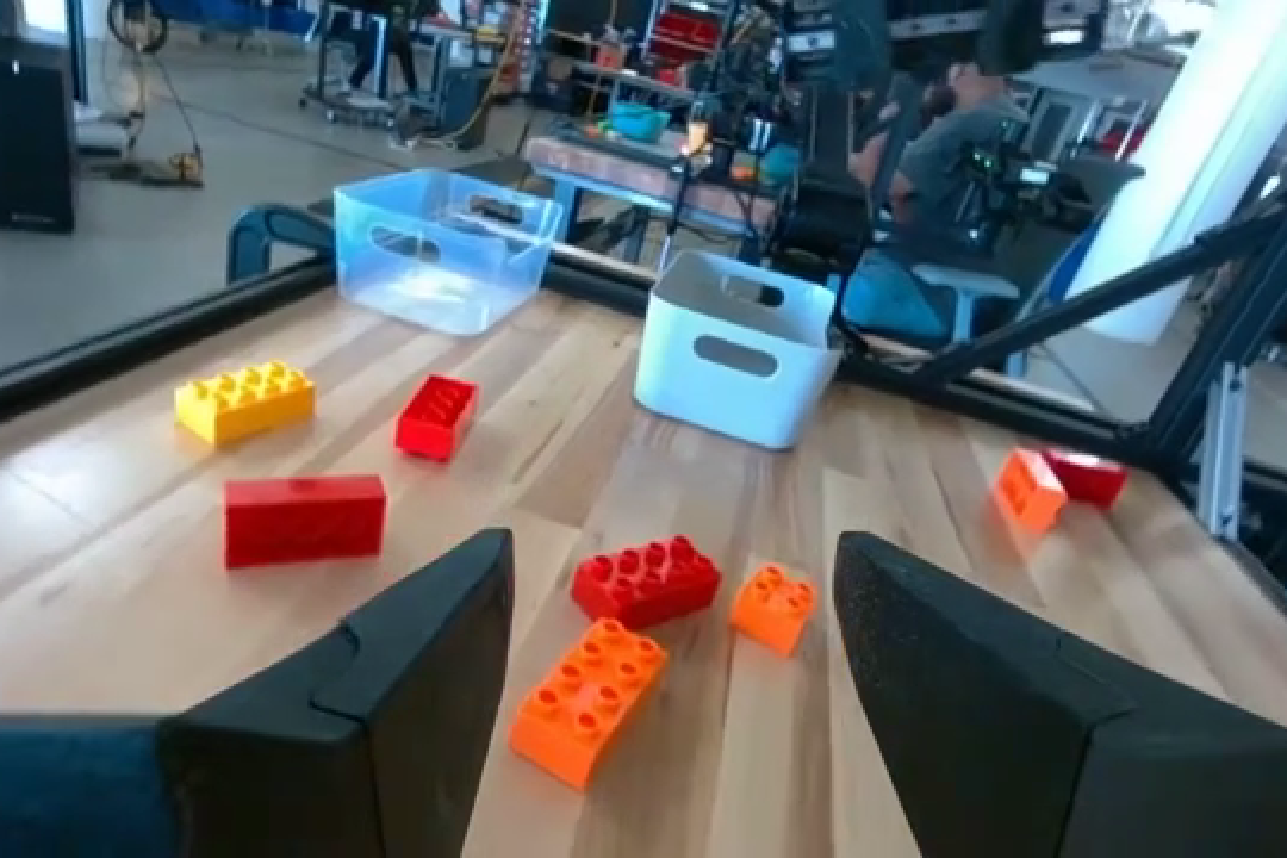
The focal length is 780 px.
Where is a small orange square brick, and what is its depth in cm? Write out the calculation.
Pixel: (771, 606)
Endpoints: (755, 643), (790, 572)
Size in the image = sqrt((790 - 755)**2 + (643 - 572)**2) = 79 px
Actual size ~ 3.7 cm
Depth = focal length * actual size / size in the image = 780 * 3.7 / 79 = 36.5 cm
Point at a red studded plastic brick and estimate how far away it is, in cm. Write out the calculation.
Pixel: (649, 580)
Endpoints: (576, 602), (717, 568)
Size in the image = sqrt((717 - 576)**2 + (602 - 568)**2) = 145 px
Actual size ~ 6.8 cm
Depth = focal length * actual size / size in the image = 780 * 6.8 / 145 = 36.6 cm
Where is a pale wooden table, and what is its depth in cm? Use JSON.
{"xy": [65, 515], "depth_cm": 32.0}
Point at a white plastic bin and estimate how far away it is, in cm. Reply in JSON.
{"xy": [737, 351], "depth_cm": 53.3}
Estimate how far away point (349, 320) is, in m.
0.566
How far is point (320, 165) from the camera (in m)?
4.124
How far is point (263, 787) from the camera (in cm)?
4.1
